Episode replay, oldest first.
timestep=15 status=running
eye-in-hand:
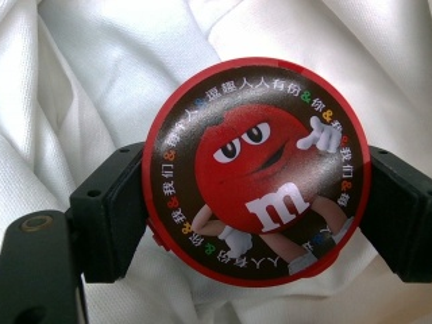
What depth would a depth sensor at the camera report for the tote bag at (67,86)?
152 mm
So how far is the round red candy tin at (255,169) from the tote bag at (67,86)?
124 mm
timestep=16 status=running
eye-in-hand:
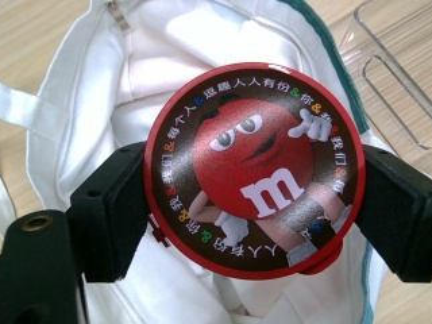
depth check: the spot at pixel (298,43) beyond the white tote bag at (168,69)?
no
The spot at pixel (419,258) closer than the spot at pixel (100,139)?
yes
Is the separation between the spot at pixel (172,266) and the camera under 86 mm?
no
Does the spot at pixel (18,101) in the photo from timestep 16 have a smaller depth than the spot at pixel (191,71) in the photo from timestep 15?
no
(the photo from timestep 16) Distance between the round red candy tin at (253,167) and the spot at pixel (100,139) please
198 mm
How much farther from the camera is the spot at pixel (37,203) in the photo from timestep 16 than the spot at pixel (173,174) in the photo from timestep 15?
222 mm
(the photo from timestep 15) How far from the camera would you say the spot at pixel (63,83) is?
153 mm
